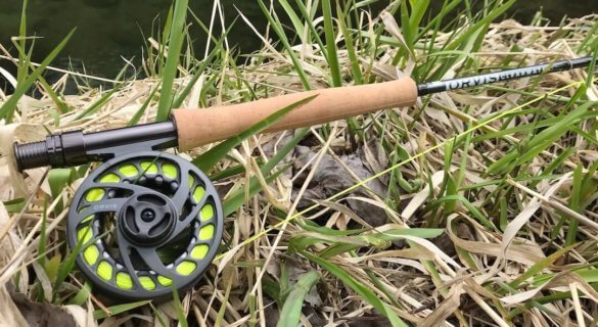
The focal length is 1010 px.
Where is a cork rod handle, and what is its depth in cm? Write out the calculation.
Pixel: (297, 117)
Edges: (177, 129), (416, 90)
Size in the image = sqrt((416 - 177)**2 + (129 - 90)**2) = 242 px
Actual size ~ 17.2 cm
Distance from the camera = focal length * actual size / size in the image = 1010 * 17.2 / 242 = 71.8 cm
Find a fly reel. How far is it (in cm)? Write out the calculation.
Pixel: (144, 225)
Edges: (77, 260), (216, 192)
Size in the image = sqrt((216 - 77)**2 + (260 - 192)**2) = 155 px
Actual size ~ 9.7 cm
Distance from the camera = focal length * actual size / size in the image = 1010 * 9.7 / 155 = 63.2 cm
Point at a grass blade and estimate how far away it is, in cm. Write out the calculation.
Pixel: (243, 136)
Edges: (195, 165), (316, 95)
Size in the image = sqrt((316 - 195)**2 + (165 - 95)**2) = 140 px
Actual size ~ 9.4 cm
Distance from the camera = focal length * actual size / size in the image = 1010 * 9.4 / 140 = 67.8 cm
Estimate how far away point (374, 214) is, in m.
0.741
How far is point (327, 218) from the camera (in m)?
0.729
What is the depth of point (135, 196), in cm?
63.6
